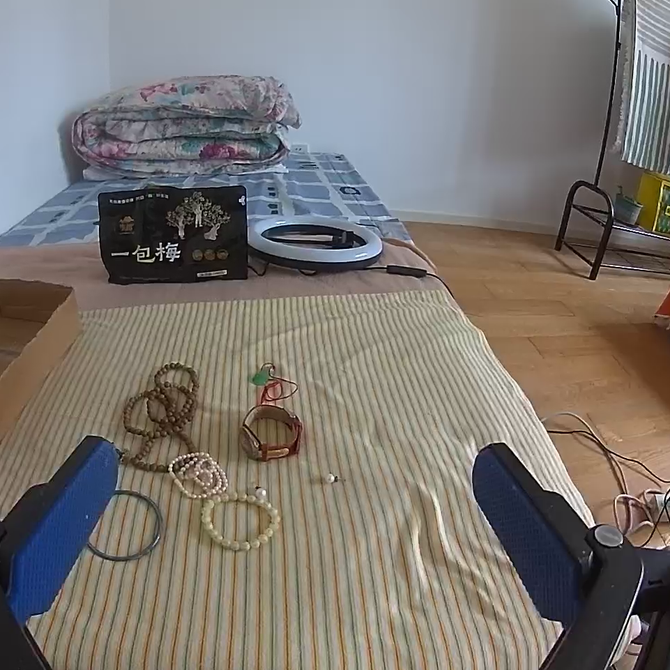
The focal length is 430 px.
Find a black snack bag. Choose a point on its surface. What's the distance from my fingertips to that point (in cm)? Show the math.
Where the fingertips would meet: pixel (294, 433), depth ≈ 12.9 cm
Black snack bag: pixel (157, 235), depth ≈ 63.5 cm
Ahead = object depth - fingertip depth = 63.5 - 12.9 = 50.6 cm
Right of the fingertips ≈ -20.7 cm
Down from the fingertips ≈ -16.0 cm
Total distance = √(ahead² + right² + down²) = √(50.6² + (-20.7)² + (-16.0)²) = 57.0 cm
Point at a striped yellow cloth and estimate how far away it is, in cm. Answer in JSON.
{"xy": [383, 612], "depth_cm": 25.3}
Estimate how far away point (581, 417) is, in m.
0.864
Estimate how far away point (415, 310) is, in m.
0.604
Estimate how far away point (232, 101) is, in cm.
119.9
